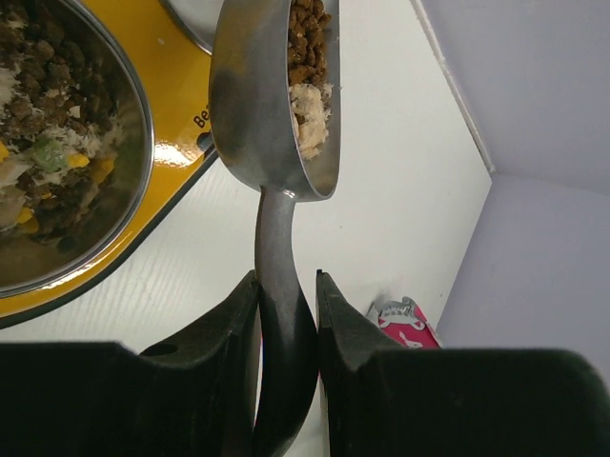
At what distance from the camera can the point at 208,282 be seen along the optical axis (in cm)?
32.2

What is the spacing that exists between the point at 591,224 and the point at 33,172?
1085mm

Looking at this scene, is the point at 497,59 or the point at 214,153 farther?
the point at 497,59

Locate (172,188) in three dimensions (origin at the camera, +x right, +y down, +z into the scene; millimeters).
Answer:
(-80, -27, 221)

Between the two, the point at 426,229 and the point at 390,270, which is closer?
the point at 390,270

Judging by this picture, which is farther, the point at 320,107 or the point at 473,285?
the point at 473,285

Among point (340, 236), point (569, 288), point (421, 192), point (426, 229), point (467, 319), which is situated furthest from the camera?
point (467, 319)

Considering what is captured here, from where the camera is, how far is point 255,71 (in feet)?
0.397

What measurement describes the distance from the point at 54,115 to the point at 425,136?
1.675ft

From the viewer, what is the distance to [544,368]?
3.2cm

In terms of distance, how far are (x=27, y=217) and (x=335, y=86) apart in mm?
174

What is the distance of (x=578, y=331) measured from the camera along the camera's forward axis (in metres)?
0.872

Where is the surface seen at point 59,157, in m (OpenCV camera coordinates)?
(-0.121, -0.037, 0.180)

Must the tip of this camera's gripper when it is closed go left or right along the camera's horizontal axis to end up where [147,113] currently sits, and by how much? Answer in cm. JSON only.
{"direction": "left", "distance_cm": 7.8}

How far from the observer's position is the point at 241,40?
0.122 m

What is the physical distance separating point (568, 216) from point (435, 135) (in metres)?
0.555

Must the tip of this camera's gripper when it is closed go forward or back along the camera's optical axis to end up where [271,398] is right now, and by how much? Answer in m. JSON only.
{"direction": "back", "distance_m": 0.041}

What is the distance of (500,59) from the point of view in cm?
53.0

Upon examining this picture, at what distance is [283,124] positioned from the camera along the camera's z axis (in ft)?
0.401

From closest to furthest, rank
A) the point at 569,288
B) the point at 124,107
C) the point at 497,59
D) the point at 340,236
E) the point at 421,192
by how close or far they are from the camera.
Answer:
the point at 124,107, the point at 340,236, the point at 497,59, the point at 421,192, the point at 569,288

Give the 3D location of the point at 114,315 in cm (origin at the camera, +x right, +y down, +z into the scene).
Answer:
(-13.7, 5.9, 26.3)

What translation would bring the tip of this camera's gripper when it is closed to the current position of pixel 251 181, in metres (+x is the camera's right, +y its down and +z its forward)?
(-0.015, -0.038, -0.007)

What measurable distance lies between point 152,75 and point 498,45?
492 millimetres

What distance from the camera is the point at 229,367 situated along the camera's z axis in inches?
3.09

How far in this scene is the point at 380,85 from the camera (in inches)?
17.26

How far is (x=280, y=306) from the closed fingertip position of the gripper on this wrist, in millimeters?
31

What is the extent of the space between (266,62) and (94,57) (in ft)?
0.382
